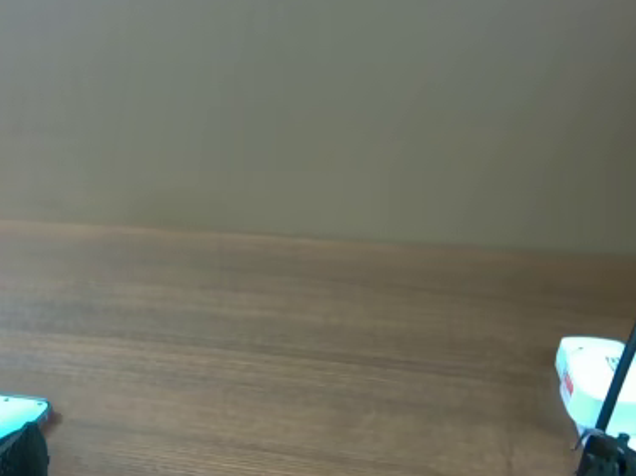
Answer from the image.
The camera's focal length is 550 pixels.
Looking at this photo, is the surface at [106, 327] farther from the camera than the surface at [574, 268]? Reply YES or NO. NO
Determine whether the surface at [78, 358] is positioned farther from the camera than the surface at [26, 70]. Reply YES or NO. NO
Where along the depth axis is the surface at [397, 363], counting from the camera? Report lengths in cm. 42.8 centimeters
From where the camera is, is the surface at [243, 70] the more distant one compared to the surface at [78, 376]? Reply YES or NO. YES
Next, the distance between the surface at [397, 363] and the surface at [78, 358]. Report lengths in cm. 25.1 centimeters
